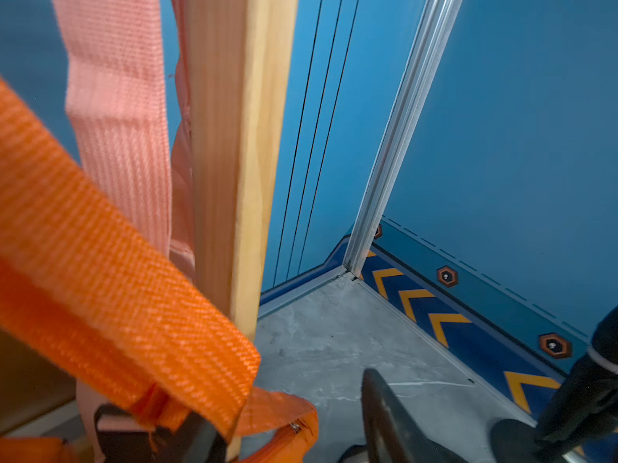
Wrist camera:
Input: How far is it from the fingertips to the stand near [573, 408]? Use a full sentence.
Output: From the end effector fingertips to the stand near [573, 408] it is 44 centimetres.
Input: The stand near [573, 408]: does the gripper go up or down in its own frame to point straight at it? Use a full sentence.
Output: For pointing at the stand near [573, 408], the required vertical shift in the end effector's frame is down.
